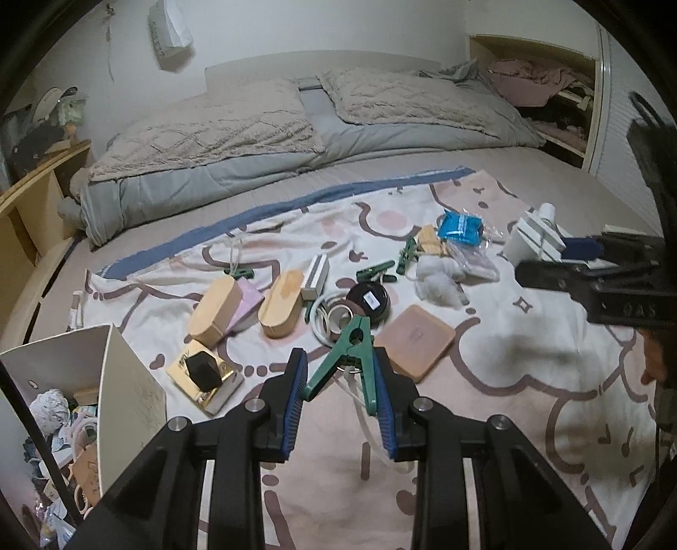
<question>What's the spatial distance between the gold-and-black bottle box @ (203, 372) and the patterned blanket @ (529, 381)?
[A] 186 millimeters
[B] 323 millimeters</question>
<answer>[B]</answer>
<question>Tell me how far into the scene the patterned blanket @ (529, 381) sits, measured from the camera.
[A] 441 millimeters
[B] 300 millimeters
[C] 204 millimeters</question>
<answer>[C]</answer>
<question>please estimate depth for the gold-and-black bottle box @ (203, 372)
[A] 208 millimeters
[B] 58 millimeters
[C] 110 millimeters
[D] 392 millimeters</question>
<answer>[A]</answer>
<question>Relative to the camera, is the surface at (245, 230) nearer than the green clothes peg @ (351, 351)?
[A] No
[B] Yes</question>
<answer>[A]</answer>
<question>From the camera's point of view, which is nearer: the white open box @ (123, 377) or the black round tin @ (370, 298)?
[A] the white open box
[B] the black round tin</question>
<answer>[A]</answer>
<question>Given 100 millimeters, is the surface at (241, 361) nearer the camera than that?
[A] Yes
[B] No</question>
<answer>[B]</answer>
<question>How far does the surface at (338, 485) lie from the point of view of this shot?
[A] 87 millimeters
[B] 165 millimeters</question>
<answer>[B]</answer>
